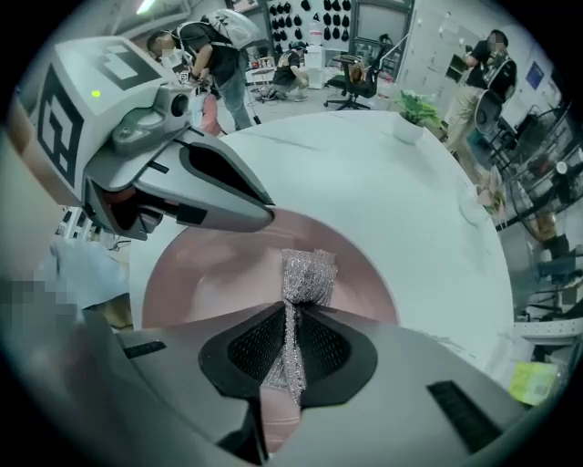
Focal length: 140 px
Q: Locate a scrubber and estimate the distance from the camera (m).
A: x=308, y=274, 0.11m
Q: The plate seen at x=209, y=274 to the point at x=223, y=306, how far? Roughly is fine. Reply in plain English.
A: That's roughly 0.04m.
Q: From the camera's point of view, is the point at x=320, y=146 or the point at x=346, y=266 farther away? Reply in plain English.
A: The point at x=320, y=146 sits farther back.
